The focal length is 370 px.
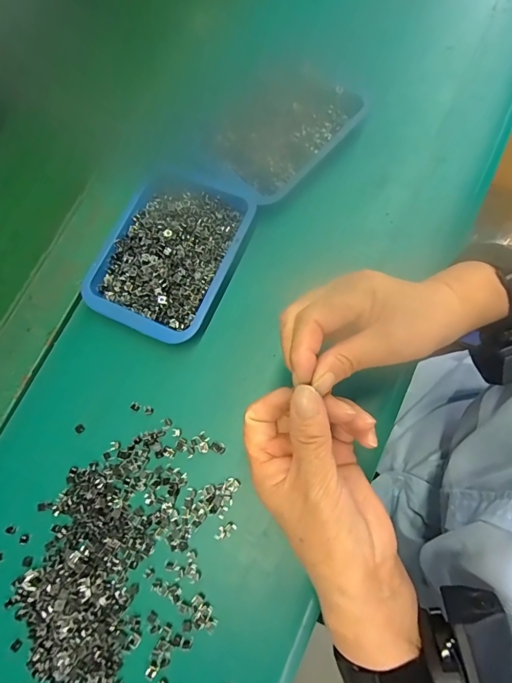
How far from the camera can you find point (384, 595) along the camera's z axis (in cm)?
20.5

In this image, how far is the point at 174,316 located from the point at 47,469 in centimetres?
16.9

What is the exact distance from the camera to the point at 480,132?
35.5 centimetres

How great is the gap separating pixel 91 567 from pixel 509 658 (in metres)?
0.28

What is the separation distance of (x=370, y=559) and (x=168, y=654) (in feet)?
0.60

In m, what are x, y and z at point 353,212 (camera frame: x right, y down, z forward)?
(0.090, -0.120, 0.347)

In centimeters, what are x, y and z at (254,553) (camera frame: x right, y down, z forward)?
(-0.1, 16.4, 28.9)

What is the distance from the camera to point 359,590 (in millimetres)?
198

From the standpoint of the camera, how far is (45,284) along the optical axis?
1.169ft

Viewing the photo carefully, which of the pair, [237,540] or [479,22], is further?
[479,22]

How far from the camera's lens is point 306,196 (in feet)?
1.13

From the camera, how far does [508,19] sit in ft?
1.27

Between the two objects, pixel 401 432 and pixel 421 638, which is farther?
pixel 401 432

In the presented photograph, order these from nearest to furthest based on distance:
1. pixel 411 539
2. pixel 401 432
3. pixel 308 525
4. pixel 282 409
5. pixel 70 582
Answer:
pixel 308 525 → pixel 282 409 → pixel 70 582 → pixel 411 539 → pixel 401 432

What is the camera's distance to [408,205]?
1.142 ft

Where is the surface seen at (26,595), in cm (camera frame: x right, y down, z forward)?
(-17.7, 19.6, 28.9)

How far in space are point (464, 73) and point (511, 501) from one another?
1.313 feet

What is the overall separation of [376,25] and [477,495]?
19.72 inches

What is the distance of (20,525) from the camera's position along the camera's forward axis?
1.022ft

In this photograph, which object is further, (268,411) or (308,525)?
(268,411)

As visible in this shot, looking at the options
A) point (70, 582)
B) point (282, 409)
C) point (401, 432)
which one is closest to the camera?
point (282, 409)

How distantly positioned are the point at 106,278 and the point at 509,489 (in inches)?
13.83

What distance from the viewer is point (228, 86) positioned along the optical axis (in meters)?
0.52
